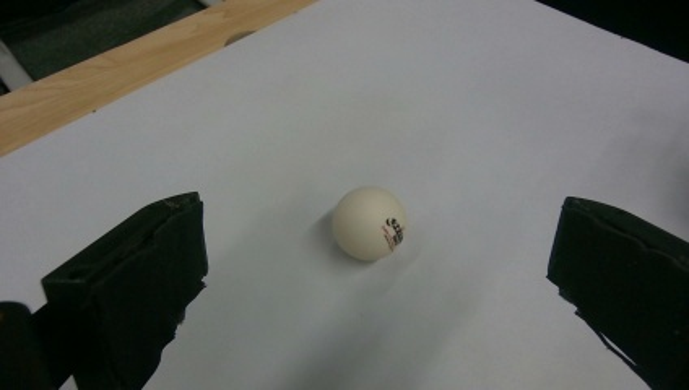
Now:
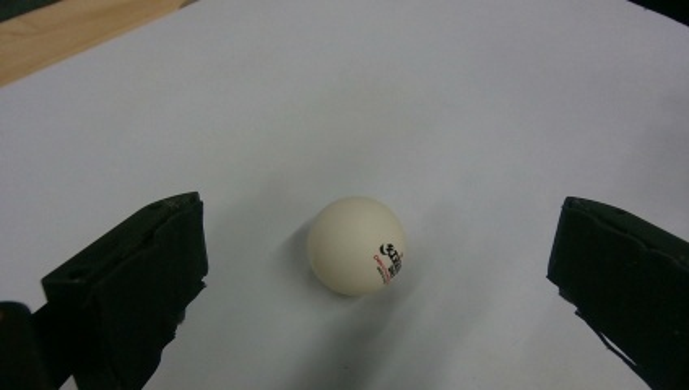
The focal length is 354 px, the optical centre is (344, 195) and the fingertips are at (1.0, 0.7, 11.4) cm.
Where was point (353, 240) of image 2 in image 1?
[365, 215]
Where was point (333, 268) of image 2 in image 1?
[351, 237]
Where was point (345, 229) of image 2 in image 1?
[358, 208]
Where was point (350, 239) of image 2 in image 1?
[362, 215]
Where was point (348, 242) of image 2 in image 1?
[361, 217]
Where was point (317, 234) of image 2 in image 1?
[338, 216]
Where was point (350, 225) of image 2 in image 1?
[362, 205]
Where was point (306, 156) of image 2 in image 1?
[329, 160]
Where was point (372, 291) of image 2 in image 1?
[381, 255]
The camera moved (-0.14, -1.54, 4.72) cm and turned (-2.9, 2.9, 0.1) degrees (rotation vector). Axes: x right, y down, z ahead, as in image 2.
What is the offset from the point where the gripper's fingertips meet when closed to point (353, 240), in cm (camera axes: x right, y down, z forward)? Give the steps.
Match in image 1: (365, 215)
Lens distortion: small
Without the rotation = (365, 215) rotated by (2.9, -2.9, -0.1) degrees = (347, 197)
Disparity in y = 197 − 240 = -43 px
Pixels from centre = 197 − 195 = 2 px
Depth = (focal length × move down − pixels from centre × move ahead) ÷ disparity = (354 × (-1.54) − 2 × 4.72) ÷ (-43) = (-545.16 − 9.44) ÷ (-43) = -554.6 ÷ (-43) = 12.9 cm
Right of the camera = (x − centre x) × depth ÷ focal length = (353 − 344) × 12.9 ÷ 354 = 0.3 cm
Down from the camera = (y − centre y) × depth ÷ focal length = (240 − 195) × 12.9 ÷ 354 = 1.6 cm
From the fingertips = (right, down, depth) − fingertips = (0.3, 1.6, 12.9) − (1.0, 0.7, 11.4) = (-0.7, 0.9, 1.5) cm
Would the fingertips close on that exact spot? maybe
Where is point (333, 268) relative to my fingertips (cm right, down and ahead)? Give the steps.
Match in image 1: (351, 237)
Lens distortion: small
Without the rotation = (351, 237) rotated by (2.9, -2.9, -0.1) degrees = (333, 219)
Disparity in y = 219 − 268 = -49 px
Pixels from centre = 219 − 195 = 24 px
Depth = (focal length × move down − pixels from centre × move ahead) ÷ disparity = (354 × (-1.54) − 24 × 4.72) ÷ (-49) = (-545.16 − 113.28) ÷ (-49) = -658.44 ÷ (-49) = 13.4 cm
Right of the camera = (x − centre x) × depth ÷ focal length = (333 − 344) × 13.4 ÷ 354 = -0.4 cm
Down from the camera = (y − centre y) × depth ÷ focal length = (268 − 195) × 13.4 ÷ 354 = 2.8 cm
From the fingertips = (right, down, depth) − fingertips = (-0.4, 2.8, 13.4) − (1.0, 0.7, 11.4) = (-1.4, 2.1, 2.0) cm
Would the fingertips close on that exact spot? no
